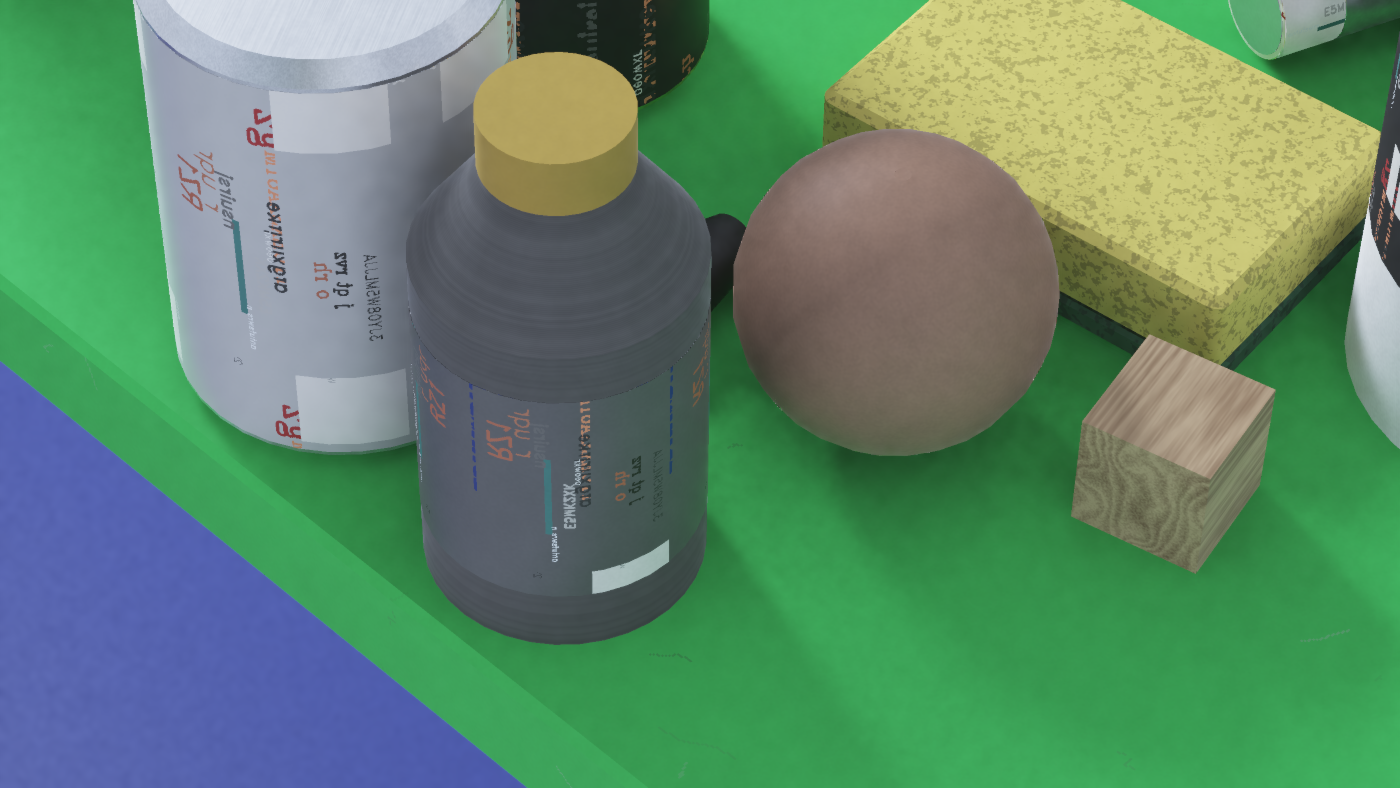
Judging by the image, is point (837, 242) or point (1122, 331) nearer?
point (837, 242)

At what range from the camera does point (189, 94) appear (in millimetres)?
763

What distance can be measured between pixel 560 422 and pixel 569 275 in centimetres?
3.1

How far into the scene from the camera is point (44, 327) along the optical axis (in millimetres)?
859

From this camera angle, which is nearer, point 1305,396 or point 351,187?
point 351,187

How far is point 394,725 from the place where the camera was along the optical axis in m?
1.78

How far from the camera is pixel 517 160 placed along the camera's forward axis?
72.0cm

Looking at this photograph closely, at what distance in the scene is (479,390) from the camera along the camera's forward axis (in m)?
0.75

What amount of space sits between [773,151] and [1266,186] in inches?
4.48

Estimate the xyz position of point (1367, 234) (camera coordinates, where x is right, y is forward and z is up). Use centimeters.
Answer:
(13.8, 82.8, 3.3)

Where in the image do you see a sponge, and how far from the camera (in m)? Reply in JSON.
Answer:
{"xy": [1133, 160], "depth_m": 0.853}

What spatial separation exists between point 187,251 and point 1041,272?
0.17m

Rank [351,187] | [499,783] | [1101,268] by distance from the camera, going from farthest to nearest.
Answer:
[499,783] > [1101,268] > [351,187]

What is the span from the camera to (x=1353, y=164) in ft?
2.80

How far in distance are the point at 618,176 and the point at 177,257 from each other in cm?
12.1

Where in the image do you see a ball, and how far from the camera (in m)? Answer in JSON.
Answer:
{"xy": [895, 292], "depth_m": 0.784}

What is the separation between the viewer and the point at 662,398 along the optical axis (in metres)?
0.76

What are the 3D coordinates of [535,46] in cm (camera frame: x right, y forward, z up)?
(-3.6, 87.7, 7.6)

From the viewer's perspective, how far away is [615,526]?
77.3 centimetres
